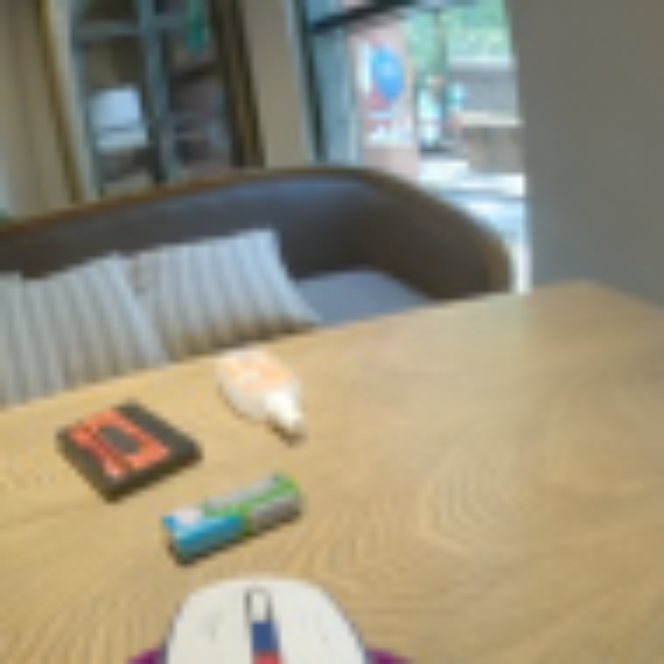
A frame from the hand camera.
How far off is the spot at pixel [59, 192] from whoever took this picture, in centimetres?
262 cm.

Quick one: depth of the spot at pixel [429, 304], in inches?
55 in.

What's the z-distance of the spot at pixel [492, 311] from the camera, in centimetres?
71 cm.

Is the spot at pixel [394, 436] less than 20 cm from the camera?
No.

